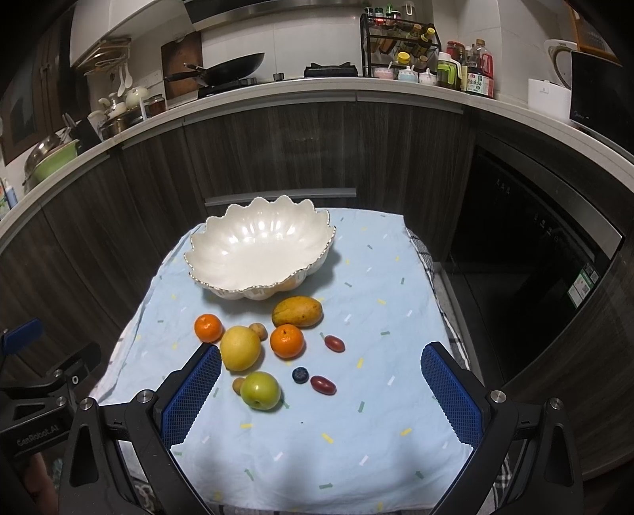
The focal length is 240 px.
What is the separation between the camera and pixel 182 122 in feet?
2.050

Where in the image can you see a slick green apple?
(260, 390)

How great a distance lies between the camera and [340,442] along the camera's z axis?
231 mm

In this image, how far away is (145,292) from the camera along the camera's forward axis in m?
0.953

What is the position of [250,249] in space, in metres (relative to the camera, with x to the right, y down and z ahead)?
(-0.151, -0.051, 0.500)

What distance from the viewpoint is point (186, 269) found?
1.531ft

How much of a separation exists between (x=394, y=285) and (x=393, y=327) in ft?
0.280

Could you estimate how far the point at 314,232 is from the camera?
48.8 centimetres

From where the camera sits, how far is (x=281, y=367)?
1.023 feet

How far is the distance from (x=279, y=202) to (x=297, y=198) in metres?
0.327

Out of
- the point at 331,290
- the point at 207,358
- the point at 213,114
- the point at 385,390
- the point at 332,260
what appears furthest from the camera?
the point at 213,114

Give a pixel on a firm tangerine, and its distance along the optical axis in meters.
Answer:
(208, 328), 0.328 meters

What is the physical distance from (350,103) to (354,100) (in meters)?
0.016

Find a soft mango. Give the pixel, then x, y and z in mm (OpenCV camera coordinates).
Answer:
[297,312], at (-34, 56, 345)

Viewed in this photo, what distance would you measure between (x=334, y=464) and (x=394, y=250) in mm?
389

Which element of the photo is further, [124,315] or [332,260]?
[124,315]

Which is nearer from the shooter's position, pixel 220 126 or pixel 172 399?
pixel 172 399

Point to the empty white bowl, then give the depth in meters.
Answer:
[254,254], 0.487 meters

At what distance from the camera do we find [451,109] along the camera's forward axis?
0.567 m

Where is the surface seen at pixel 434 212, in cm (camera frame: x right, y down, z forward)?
(43.6, -23.3, 84.9)

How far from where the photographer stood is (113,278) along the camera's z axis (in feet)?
2.422

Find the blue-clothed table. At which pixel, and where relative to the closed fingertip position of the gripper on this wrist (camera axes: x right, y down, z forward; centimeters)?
(357, 448), offset (4.0, 16.3, 9.5)
